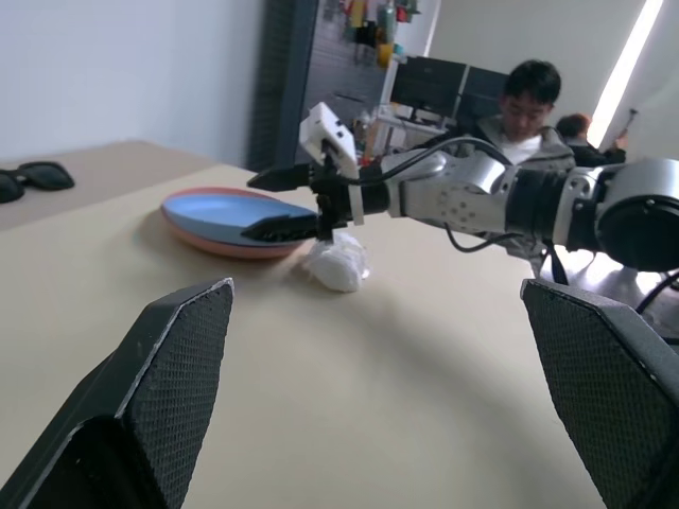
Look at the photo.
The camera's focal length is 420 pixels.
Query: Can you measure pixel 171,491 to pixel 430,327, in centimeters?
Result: Approximately 38.9 centimeters.
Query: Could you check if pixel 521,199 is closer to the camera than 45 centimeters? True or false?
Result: true
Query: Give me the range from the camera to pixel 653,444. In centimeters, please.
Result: The camera is 6.0 centimeters from pixel 653,444.
